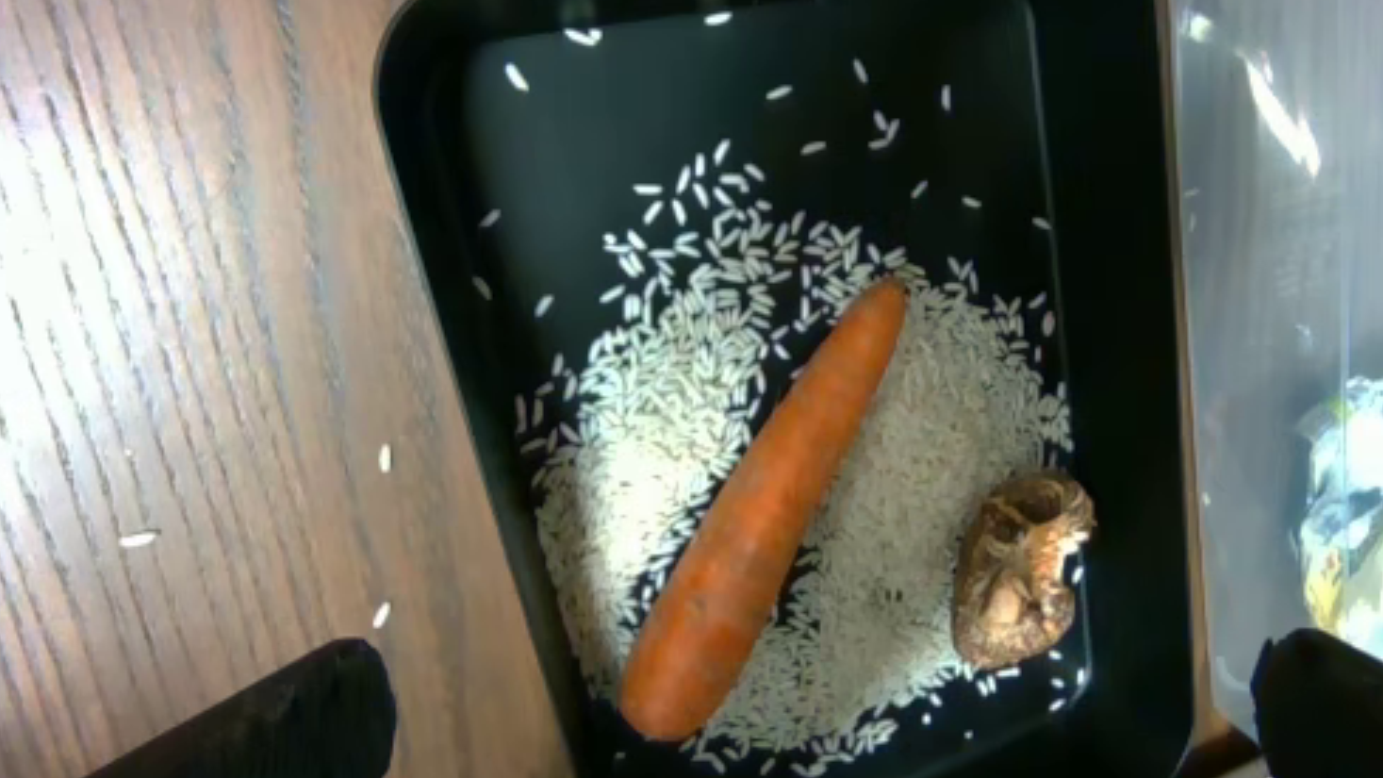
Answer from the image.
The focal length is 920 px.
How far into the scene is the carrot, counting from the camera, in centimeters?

About 23.4 centimetres

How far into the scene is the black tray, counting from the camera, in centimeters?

About 25.8 centimetres

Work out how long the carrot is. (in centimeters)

About 13.2 centimetres

